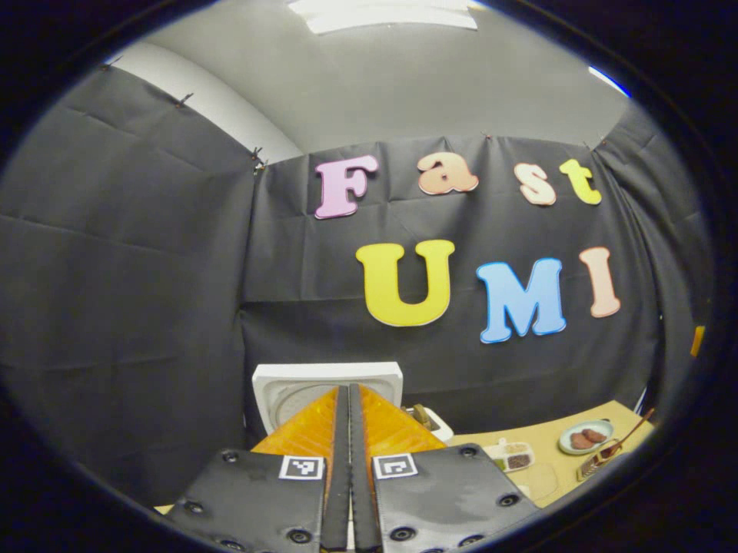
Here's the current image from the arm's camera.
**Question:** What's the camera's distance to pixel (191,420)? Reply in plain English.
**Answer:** The estimated depth of pixel (191,420) from the camera is 573 mm.

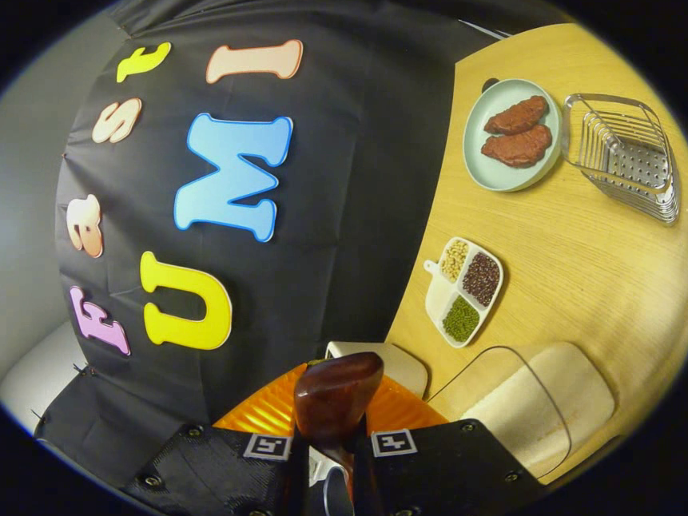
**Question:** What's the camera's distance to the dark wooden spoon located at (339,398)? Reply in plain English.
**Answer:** The estimated depth of the dark wooden spoon located at (339,398) from the camera is 69 mm.

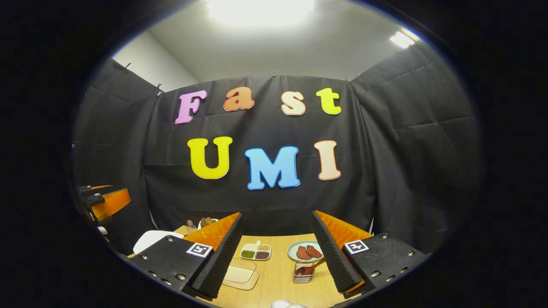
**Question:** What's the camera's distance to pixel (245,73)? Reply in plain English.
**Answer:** The estimated depth of pixel (245,73) from the camera is 2160 mm.

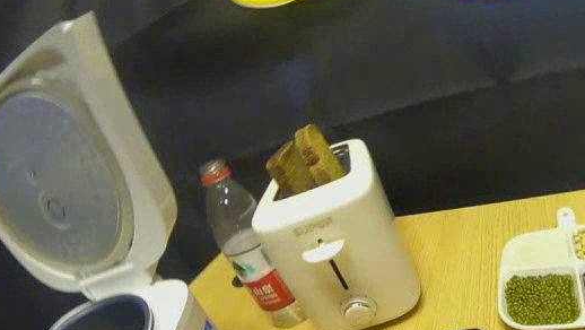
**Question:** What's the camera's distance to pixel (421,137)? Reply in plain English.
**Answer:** The estimated depth of pixel (421,137) from the camera is 562 mm.

